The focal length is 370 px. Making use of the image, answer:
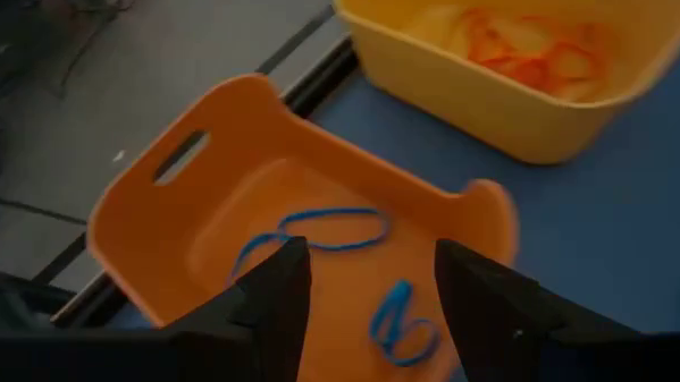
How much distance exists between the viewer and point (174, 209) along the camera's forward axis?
0.255 meters

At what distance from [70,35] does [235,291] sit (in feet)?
9.454

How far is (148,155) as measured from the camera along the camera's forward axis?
0.751ft

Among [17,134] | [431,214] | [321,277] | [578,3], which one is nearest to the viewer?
[431,214]

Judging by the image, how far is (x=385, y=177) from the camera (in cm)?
23.0

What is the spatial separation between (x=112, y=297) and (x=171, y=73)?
184.2 cm

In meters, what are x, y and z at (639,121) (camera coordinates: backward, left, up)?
(-0.254, -0.211, 0.049)

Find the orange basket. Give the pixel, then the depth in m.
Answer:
[204, 202], 0.273 m

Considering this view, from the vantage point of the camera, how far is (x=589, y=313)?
0.064 metres

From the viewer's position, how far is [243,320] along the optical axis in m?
0.060

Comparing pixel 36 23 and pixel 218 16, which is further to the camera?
pixel 36 23

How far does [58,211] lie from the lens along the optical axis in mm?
1552

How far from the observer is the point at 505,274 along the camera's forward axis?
81 millimetres

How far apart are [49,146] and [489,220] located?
218.8 cm

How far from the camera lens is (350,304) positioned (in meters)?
0.233

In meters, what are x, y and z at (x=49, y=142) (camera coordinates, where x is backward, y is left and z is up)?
(-1.787, 1.416, 0.238)

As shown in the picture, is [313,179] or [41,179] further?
[41,179]

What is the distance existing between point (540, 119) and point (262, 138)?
0.611 ft
